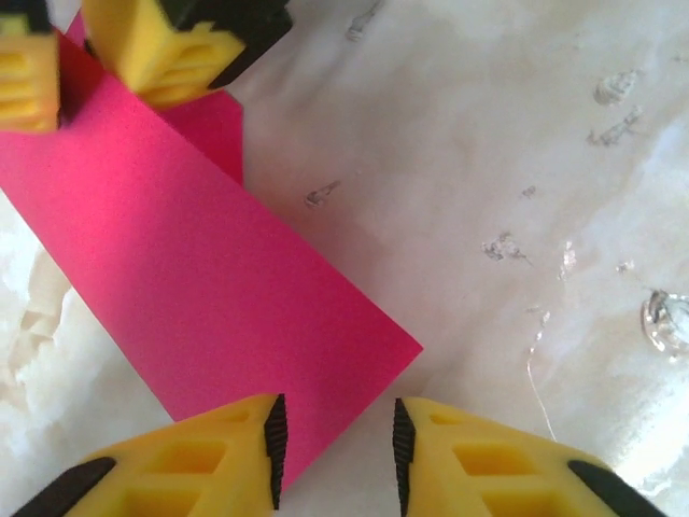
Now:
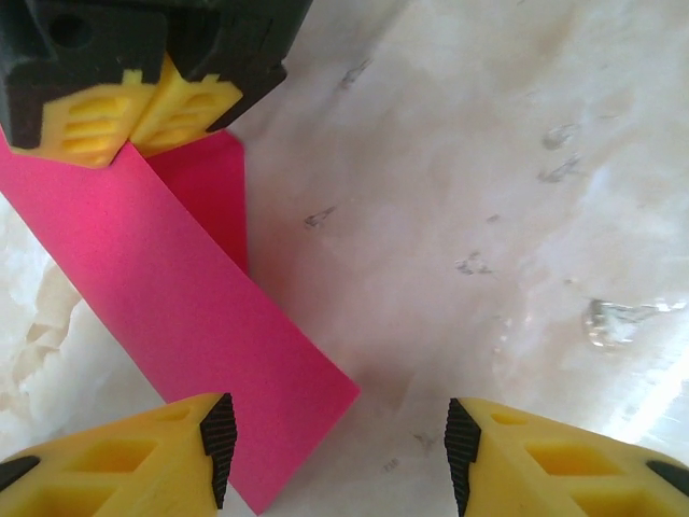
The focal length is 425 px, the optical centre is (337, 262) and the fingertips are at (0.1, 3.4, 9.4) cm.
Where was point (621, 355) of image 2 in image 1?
[687, 360]
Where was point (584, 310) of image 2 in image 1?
[643, 304]
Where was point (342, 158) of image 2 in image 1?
[349, 123]
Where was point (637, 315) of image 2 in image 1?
out of view
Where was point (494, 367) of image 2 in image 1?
[529, 370]
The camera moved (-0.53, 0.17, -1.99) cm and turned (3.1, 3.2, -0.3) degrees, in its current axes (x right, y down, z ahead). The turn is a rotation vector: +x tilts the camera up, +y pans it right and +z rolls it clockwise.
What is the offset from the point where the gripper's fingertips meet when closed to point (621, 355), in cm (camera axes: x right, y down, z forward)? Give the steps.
Match in image 1: (687, 360)
Lens distortion: small
Without the rotation = (687, 360) rotated by (-3.1, -3.2, 0.3) degrees = (653, 382)
Shift in x = 653 - 621 = 32 px
Pixels from centre = 653 - 337 = 316 px
Depth = (focal length * move right - pixels from centre * move ahead) / shift = (425 * (-0.53) - 316 * (-1.99)) / 32 = (-225.25 - (-628.84)) / 32 = 403.59 / 32 = 12.6 cm
Right of the camera ~ 8.6 cm
Down from the camera ~ 2.8 cm
From the fingertips = (right, down, depth) - fingertips = (8.6, 2.8, 12.6) - (0.1, 3.4, 9.4) = (8.5, -0.6, 3.2) cm
If I closed now, would that point be between the fingertips? no
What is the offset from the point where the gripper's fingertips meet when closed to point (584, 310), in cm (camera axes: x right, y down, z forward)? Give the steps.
Match in image 1: (643, 304)
Lens distortion: small
Without the rotation = (643, 304) rotated by (-3.1, -3.2, 0.3) degrees = (610, 327)
Shift in x = 610 - 584 = 26 px
Pixels from centre = 610 - 337 = 273 px
Depth = (focal length * move right - pixels from centre * move ahead) / shift = (425 * (-0.53) - 273 * (-1.99)) / 26 = (-225.25 - (-543.27)) / 26 = 318.02 / 26 = 12.2 cm
Right of the camera = (x - centre x) * depth / focal length = (584 - 337) * 12.2 / 425 = 7.1 cm
Down from the camera = (y - centre y) * depth / focal length = (310 - 262) * 12.2 / 425 = 1.4 cm
From the fingertips = (right, down, depth) - fingertips = (7.1, 1.4, 12.2) - (0.1, 3.4, 9.4) = (7.0, -2.0, 2.8) cm
If I closed now, would that point be between the fingertips? no
